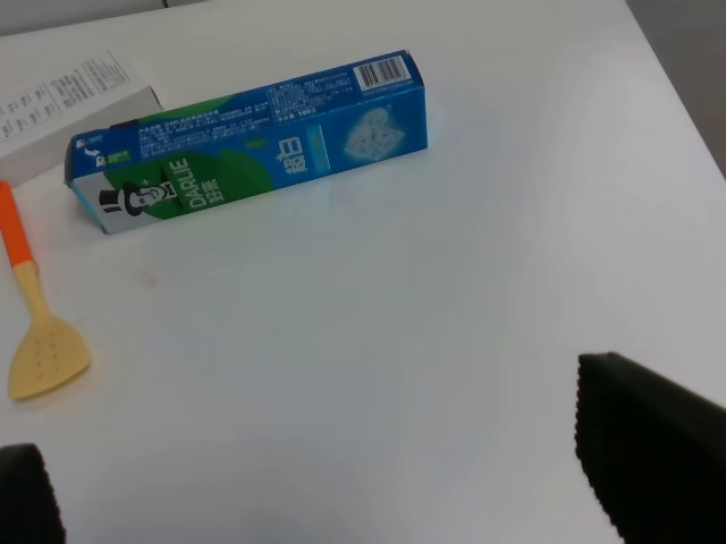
**Question:** What width must the gripper clear to close on the toothpaste box seen at x=160, y=167?
**Answer:** about 6.5 centimeters

**Question:** How far back from the lens is the toothpaste box seen at x=160, y=167?
**Answer:** about 42.5 centimeters

**Question:** The toothpaste box seen at x=160, y=167: how long?
**Answer:** about 22.7 centimeters

